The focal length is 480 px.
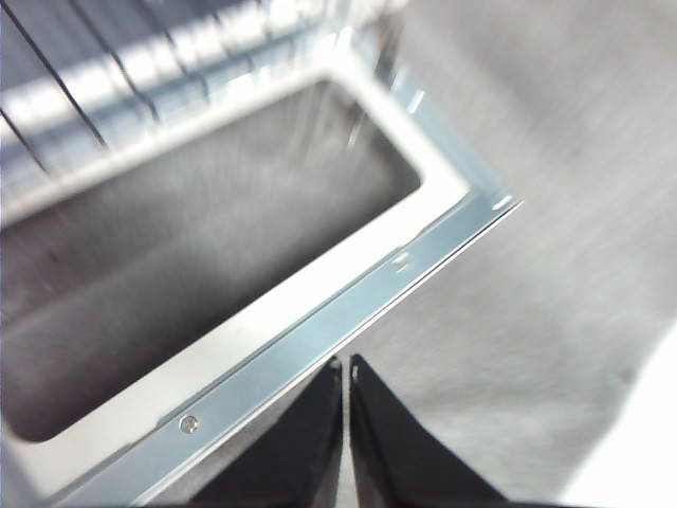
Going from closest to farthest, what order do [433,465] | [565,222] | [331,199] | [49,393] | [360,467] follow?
[433,465] < [360,467] < [49,393] < [331,199] < [565,222]

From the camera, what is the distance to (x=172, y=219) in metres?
0.253

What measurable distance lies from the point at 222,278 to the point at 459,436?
0.148 m

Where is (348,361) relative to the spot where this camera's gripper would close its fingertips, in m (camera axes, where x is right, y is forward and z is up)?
(0.000, 0.116, -0.024)

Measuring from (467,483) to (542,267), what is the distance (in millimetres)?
258

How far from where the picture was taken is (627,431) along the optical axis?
27.6 centimetres

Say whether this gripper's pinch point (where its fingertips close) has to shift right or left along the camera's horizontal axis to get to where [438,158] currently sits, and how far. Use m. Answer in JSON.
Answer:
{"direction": "right", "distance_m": 0.050}

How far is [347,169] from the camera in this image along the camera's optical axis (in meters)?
0.293

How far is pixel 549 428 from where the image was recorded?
0.265 meters

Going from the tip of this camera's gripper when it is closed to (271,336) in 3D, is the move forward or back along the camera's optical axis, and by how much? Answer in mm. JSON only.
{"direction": "forward", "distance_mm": 78}

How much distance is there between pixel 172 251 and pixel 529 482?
220 mm

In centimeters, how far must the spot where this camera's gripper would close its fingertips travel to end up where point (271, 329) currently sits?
8.6

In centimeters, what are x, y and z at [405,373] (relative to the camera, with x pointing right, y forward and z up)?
(3.1, 25.6, -6.3)

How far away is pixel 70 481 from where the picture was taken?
16.6cm

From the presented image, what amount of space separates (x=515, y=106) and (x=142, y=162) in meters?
0.256

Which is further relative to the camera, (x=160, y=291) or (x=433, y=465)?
(x=160, y=291)

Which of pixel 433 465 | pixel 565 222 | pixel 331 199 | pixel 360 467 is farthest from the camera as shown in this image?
pixel 565 222

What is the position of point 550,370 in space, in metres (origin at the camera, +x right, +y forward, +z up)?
(0.118, 0.278, -0.067)

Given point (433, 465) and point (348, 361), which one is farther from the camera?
point (348, 361)

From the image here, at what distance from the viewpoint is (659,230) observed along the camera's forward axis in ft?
1.122

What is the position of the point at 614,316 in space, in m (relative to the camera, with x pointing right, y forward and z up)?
(0.168, 0.304, -0.039)

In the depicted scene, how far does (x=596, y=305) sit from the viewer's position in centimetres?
30.4

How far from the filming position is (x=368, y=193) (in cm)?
29.1

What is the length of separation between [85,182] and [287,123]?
11.6 cm

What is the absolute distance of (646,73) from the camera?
0.405 m

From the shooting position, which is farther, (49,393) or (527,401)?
(527,401)

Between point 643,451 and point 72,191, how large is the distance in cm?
34.2
